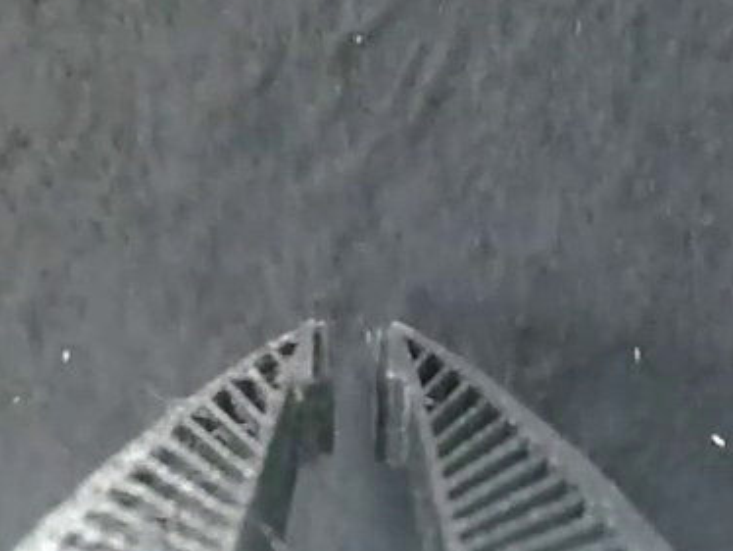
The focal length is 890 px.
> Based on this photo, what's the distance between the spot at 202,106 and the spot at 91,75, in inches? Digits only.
0.8
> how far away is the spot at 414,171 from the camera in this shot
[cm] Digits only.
14.1
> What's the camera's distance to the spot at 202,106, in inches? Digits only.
5.8
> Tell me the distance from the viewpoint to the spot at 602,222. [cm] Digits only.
13.1
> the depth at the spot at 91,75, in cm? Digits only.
15.0
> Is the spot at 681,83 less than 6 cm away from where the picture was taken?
no
